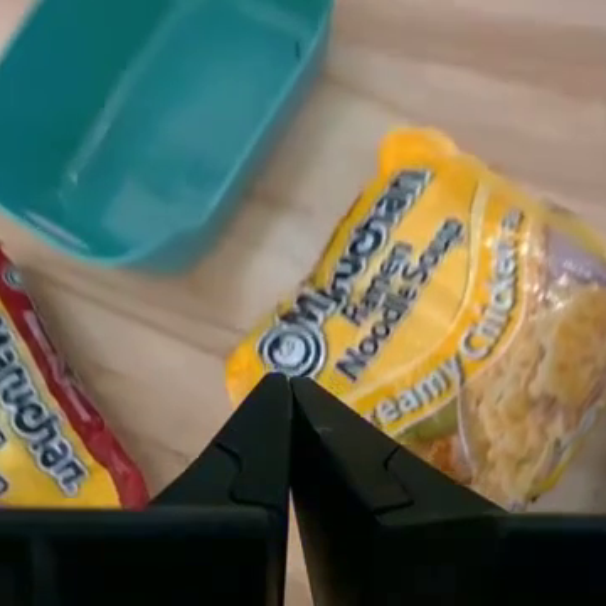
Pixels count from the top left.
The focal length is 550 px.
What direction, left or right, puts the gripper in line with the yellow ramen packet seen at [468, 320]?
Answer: right
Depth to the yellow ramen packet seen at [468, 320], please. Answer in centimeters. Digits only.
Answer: 17.3
